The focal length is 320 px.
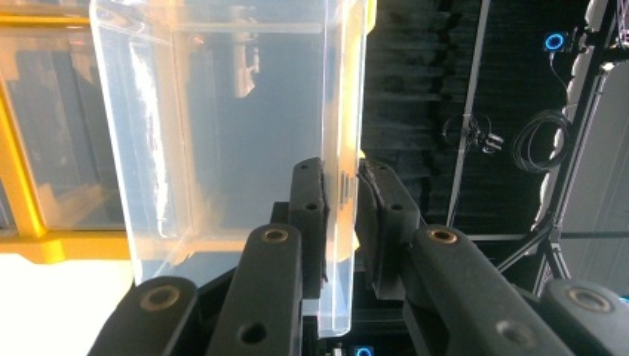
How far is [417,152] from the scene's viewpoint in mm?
2154

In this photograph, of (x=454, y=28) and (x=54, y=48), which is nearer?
(x=54, y=48)

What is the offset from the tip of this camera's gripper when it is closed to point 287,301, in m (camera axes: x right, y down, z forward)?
(-0.014, 0.013, -0.057)

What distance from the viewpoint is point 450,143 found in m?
2.097

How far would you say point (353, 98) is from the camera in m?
0.098

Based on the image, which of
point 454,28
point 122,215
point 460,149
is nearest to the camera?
point 122,215

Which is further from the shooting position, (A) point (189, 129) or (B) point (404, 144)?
(B) point (404, 144)

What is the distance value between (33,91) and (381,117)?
78.13 inches

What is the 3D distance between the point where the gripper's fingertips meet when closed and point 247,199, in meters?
0.106

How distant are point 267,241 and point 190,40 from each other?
0.490 feet

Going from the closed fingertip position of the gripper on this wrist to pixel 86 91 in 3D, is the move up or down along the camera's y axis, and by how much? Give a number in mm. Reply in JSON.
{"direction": "up", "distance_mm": 56}

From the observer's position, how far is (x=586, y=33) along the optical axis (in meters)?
1.206

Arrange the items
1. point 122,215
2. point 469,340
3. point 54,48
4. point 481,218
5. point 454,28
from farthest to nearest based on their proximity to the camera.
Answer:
1. point 481,218
2. point 454,28
3. point 122,215
4. point 54,48
5. point 469,340

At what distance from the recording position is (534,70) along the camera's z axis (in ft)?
6.496

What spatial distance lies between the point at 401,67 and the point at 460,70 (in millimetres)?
369

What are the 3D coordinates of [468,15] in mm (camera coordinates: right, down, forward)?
(916, -967, 1888)

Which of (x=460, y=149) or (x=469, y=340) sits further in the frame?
(x=460, y=149)

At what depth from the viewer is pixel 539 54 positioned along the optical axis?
195.6cm

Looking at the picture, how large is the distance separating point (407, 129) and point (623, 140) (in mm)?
1586

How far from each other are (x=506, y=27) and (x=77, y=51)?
2324 millimetres

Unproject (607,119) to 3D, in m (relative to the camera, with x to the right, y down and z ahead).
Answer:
(2.013, -0.408, 2.185)

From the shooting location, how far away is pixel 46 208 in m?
0.191

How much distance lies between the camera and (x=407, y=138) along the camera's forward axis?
209.1cm

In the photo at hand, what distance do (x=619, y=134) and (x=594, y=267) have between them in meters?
1.082

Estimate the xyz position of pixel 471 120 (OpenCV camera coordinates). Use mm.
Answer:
(989, -364, 2008)

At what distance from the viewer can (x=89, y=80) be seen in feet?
0.566

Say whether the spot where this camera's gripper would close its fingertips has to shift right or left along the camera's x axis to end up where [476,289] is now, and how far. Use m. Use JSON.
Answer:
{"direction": "right", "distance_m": 0.021}
